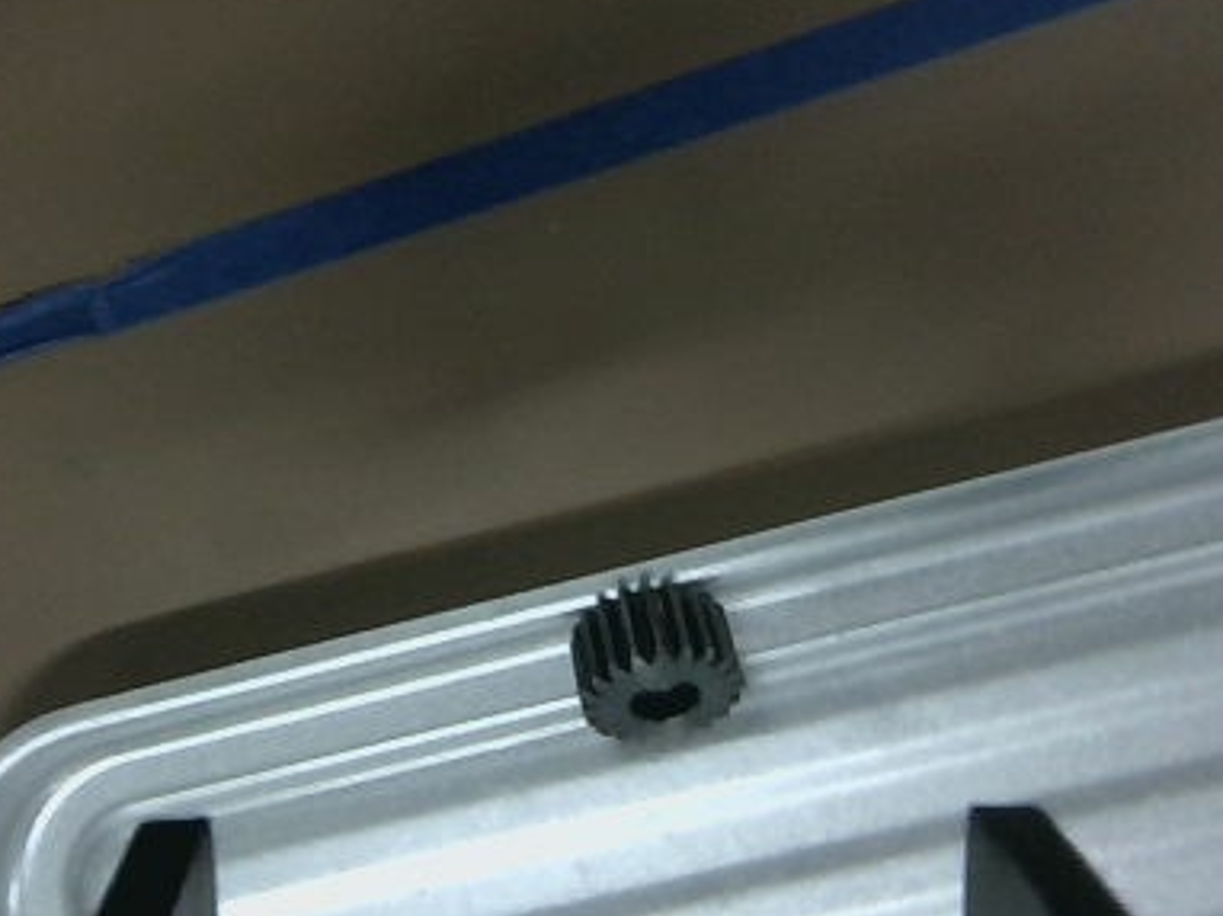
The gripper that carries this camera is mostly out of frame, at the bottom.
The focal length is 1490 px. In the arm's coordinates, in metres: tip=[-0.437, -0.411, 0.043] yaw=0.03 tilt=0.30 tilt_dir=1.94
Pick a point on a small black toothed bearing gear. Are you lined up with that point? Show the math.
Small black toothed bearing gear: at (654, 654)
Where the gripper would land: (596, 811)
Offset right in the image ≈ 0.009 m
Offset up in the image ≈ 0.022 m
Image right, in the arm's axes = (cos(yaw), sin(yaw)) = (cos(0.03), sin(0.03)) = (1.000, 0.030)
Image up, in the arm's axes = (-sin(yaw), cos(yaw)) = (-0.030, 1.000)
Move = offset right · image right + offset up · image up = 0.009 · (1.000, 0.030) + 0.022 · (-0.030, 1.000) = (0.008, 0.022) m
Goal = tip + move = (-0.437, -0.411) + (0.008, 0.022) = (-0.429, -0.389) m
Length of the move = √(0.008² + 0.022²) = 0.023 m
Lined up (within 0.02 m)? 0.023 ≥ 0.02, so no
